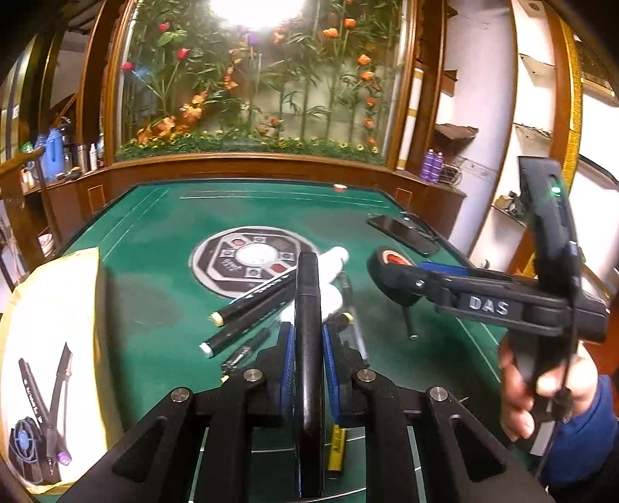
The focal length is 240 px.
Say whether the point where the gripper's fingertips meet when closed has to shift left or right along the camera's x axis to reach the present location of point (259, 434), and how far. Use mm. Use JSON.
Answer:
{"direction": "left", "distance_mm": 35}

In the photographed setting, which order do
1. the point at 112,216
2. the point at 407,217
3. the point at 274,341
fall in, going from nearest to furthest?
1. the point at 274,341
2. the point at 112,216
3. the point at 407,217

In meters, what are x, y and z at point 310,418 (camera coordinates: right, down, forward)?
(0.002, 0.061, 0.082)

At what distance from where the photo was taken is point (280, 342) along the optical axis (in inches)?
3.95

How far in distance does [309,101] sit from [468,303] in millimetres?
1442

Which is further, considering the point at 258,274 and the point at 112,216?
the point at 112,216

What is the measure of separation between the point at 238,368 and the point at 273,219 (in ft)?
1.071

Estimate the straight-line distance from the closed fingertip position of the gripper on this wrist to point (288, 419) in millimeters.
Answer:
67

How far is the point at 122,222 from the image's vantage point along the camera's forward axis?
1.264ft

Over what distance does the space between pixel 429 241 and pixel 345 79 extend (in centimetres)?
124.2

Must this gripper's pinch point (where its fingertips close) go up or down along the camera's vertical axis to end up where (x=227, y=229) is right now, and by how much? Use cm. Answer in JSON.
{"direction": "up", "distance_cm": 10.1}

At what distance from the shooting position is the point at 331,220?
19.23 inches

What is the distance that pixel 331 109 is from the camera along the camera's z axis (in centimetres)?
120.2

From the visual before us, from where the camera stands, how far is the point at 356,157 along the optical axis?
1353 millimetres

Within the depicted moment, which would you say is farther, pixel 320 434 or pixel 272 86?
pixel 272 86

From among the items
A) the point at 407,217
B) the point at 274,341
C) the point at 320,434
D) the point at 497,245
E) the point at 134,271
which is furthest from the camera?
the point at 497,245

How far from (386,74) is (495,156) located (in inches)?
34.70

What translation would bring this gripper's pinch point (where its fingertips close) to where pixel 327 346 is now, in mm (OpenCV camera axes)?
(10, -1, -32)

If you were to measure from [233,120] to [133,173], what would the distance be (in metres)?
0.669

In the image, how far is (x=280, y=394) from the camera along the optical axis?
71mm

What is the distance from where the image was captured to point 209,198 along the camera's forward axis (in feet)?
1.703

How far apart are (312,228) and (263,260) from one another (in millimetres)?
143

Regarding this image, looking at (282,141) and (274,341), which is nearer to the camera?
(274,341)

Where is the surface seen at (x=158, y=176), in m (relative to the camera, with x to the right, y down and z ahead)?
(-0.854, -0.524, 1.114)

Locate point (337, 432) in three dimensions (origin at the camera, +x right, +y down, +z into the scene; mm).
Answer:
(24, 125, 148)

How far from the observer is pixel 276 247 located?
0.370 meters

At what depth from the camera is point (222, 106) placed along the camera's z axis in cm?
104.5
